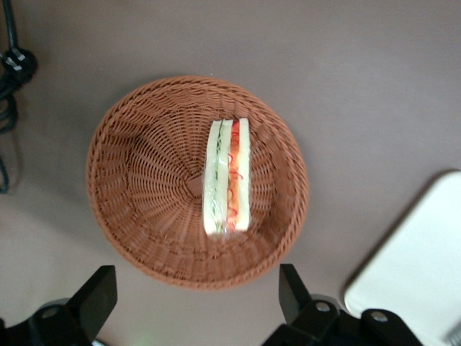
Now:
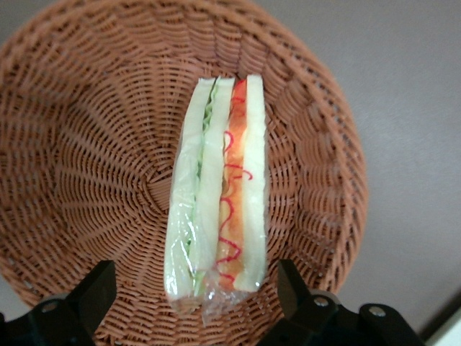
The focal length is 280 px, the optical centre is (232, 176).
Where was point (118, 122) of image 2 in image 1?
[166, 146]
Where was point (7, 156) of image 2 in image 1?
[105, 169]
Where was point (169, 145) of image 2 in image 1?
[197, 159]
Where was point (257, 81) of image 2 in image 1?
[245, 122]
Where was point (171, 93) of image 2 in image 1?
[196, 128]
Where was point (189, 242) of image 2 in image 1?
[214, 209]
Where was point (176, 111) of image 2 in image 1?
[200, 139]
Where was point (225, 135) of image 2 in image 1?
[228, 156]
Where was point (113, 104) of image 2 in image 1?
[162, 135]
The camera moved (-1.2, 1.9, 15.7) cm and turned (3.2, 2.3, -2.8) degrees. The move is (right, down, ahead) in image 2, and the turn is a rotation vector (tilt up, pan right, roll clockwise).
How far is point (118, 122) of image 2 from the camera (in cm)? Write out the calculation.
In image 1: (166, 146)
Lens distortion: small
Without the rotation = (166, 146) rotated by (-3.2, -2.3, 2.8) degrees = (156, 158)
Parallax in x = 156 − 118 = 38 px
Pixels from centre = 156 − 232 = -76 px
Depth = (focal length × move right − pixels from centre × move ahead) / parallax = (280 × (-1.2) − (-76) × 15.7) / 38 = (-336 − (-1193.2)) / 38 = 857.2 / 38 = 22.6 cm
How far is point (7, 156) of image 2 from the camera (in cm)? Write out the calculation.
In image 1: (105, 169)
Lens distortion: small
Without the rotation = (105, 169) rotated by (-3.2, -2.3, 2.8) degrees = (91, 178)
Parallax in x = 91 − 7 = 84 px
Pixels from centre = 91 − 232 = -141 px
Depth = (focal length × move right − pixels from centre × move ahead) / parallax = (280 × (-1.2) − (-141) × 15.7) / 84 = (-336 − (-2213.7)) / 84 = 1877.7 / 84 = 22.4 cm
